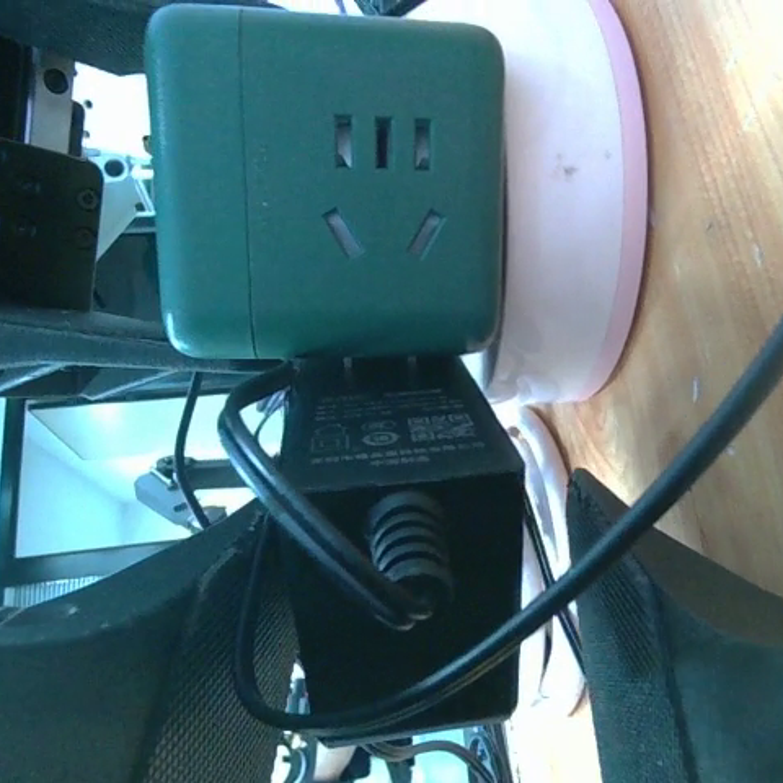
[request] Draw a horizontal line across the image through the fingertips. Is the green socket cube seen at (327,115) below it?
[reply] No.
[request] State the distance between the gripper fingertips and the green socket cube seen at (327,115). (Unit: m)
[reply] 0.075 m.
